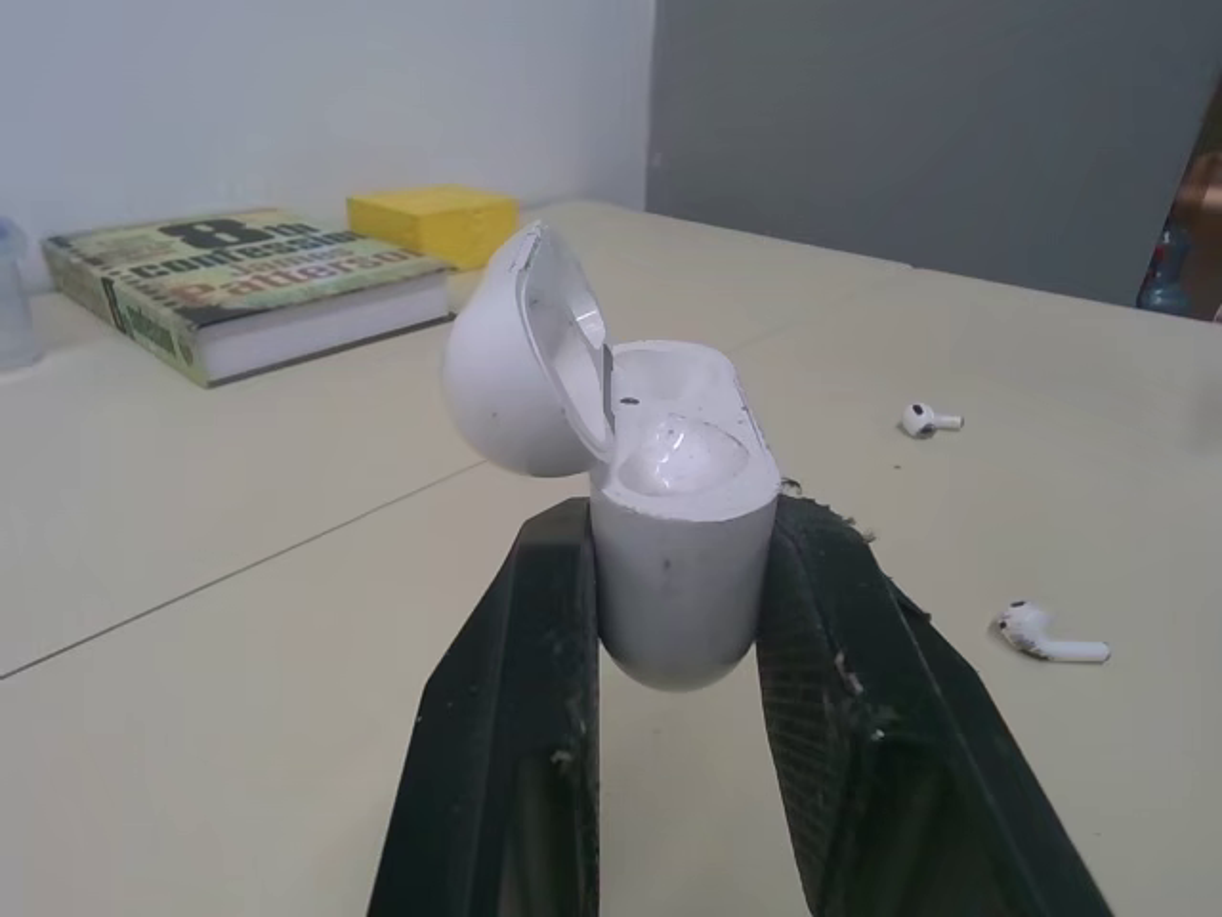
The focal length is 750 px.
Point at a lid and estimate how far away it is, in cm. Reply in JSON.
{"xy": [527, 354], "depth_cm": 7.5}
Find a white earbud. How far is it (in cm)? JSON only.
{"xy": [1024, 621], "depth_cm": 22.9}
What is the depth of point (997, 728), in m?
0.062
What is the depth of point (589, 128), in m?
0.860
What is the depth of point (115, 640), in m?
0.223
